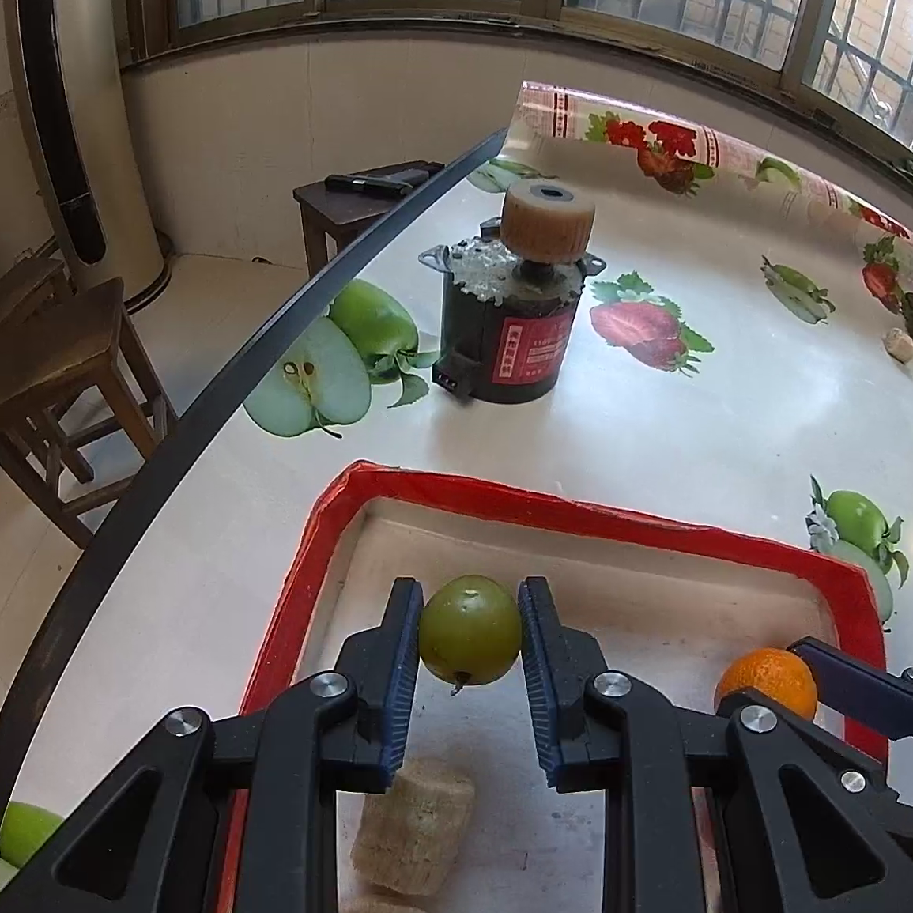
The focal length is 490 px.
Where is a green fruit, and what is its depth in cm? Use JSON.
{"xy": [468, 627], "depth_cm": 10.4}
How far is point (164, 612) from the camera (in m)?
0.129
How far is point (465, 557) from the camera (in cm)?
16.7
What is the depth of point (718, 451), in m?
0.209
